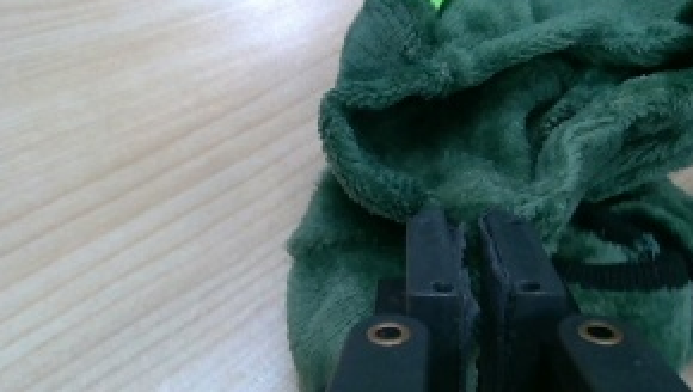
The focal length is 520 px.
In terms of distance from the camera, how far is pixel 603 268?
0.144m

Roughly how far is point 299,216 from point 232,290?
0.118 ft

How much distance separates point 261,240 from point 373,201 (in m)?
0.075

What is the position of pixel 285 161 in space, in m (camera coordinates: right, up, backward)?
(-0.023, 0.013, -0.207)

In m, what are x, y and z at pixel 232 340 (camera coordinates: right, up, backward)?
(-0.036, -0.046, -0.169)

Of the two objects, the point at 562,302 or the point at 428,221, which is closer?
the point at 562,302

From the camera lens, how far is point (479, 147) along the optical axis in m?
0.135

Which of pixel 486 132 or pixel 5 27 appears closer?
pixel 486 132

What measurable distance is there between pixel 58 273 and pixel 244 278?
5.8 cm

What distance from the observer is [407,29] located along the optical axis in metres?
0.129

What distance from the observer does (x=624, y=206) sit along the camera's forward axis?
15.7 centimetres

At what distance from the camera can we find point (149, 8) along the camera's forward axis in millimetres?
245

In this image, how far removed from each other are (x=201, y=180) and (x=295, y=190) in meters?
0.034

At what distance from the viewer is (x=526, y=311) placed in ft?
0.243

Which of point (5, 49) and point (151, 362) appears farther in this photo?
point (5, 49)

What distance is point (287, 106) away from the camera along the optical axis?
0.222 meters

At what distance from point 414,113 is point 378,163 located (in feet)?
0.065

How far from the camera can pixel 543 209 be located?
0.111 meters

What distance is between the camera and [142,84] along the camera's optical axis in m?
0.222

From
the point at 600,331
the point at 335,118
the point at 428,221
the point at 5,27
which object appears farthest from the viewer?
the point at 5,27

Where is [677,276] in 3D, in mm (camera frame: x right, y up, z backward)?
(98, -24, -142)

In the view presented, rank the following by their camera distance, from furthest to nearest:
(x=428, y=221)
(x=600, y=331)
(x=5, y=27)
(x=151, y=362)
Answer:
(x=5, y=27) → (x=151, y=362) → (x=428, y=221) → (x=600, y=331)

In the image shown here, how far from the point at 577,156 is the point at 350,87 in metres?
0.055
